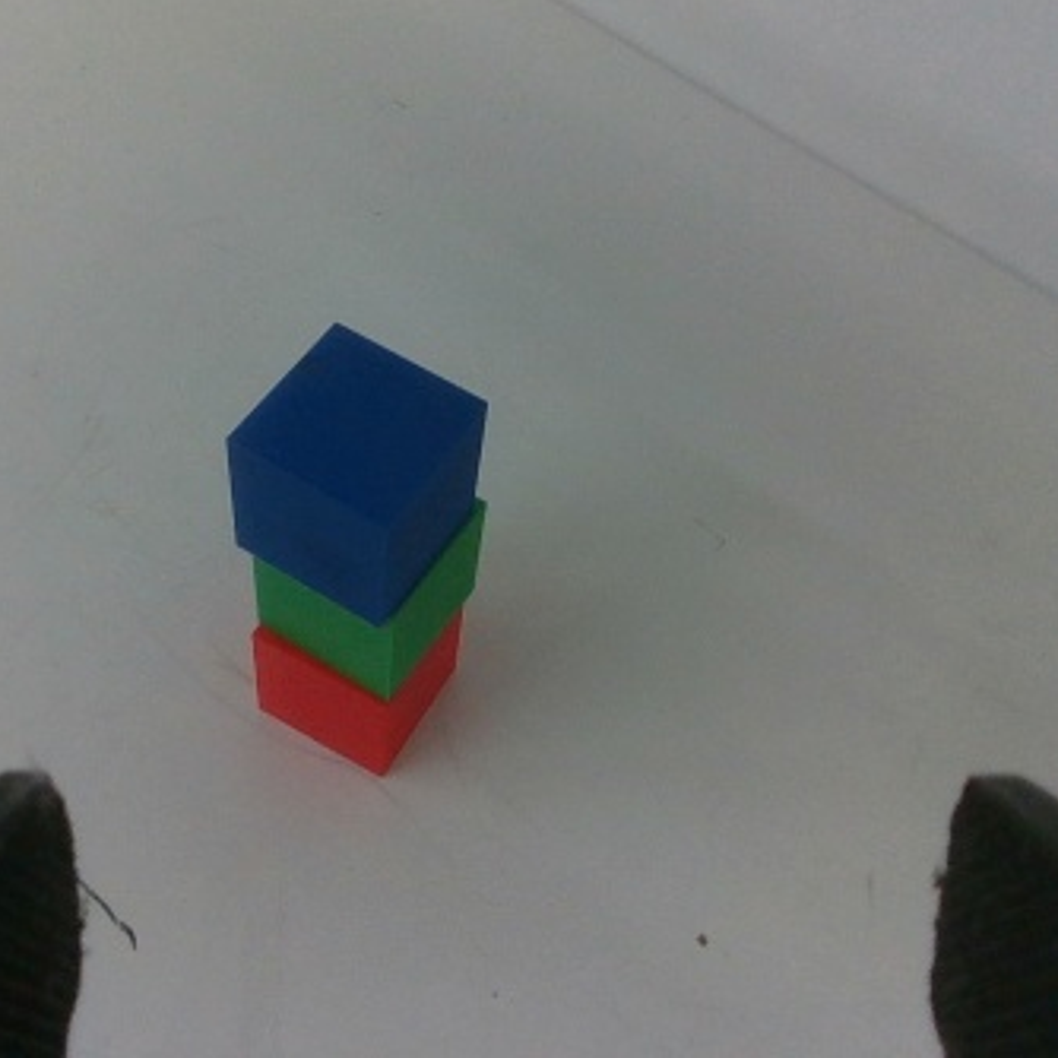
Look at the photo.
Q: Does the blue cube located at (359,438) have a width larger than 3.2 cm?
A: yes
